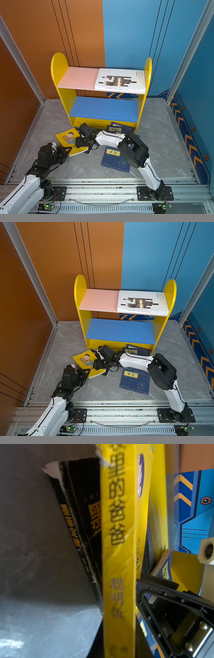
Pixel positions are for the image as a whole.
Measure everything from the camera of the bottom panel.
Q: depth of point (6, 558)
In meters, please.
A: 0.09 m
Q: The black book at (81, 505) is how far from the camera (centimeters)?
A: 11 cm
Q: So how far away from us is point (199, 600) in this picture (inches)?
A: 4 in
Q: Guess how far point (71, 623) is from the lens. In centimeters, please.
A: 14 cm
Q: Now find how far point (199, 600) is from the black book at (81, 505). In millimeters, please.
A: 129 mm
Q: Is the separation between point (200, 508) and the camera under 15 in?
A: No
